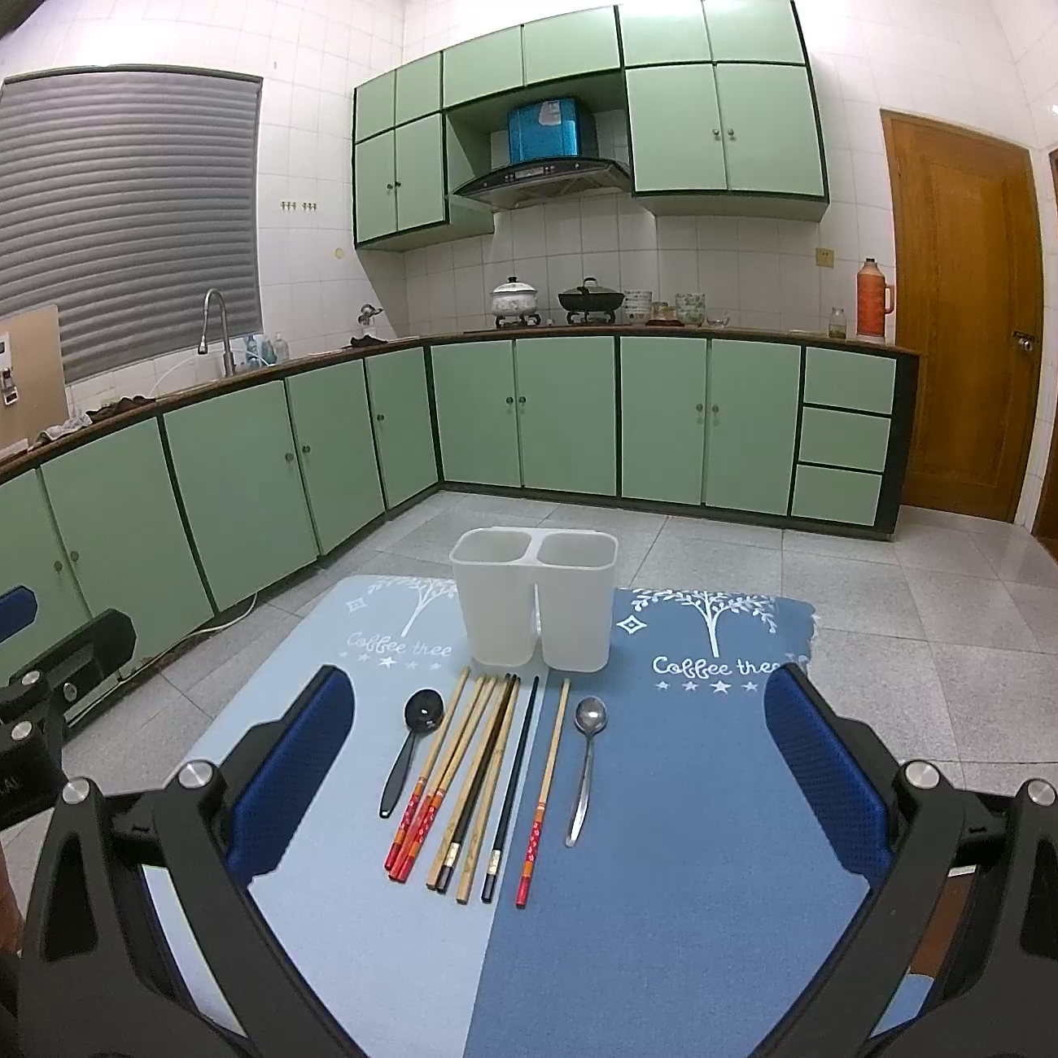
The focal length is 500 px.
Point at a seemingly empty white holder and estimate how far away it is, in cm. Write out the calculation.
Location: (535, 603)
Edges: (457, 596), (613, 603)
Size in the image = sqrt((613 - 457)^2 + (603 - 596)^2) = 156 px
Physical size: about 14.6 cm
Distance = focal length * physical size / size in the image = 500 * 14.6 / 156 = 46.8 cm
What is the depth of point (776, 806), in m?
0.316
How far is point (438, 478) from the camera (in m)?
2.493
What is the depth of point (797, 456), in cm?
177.8
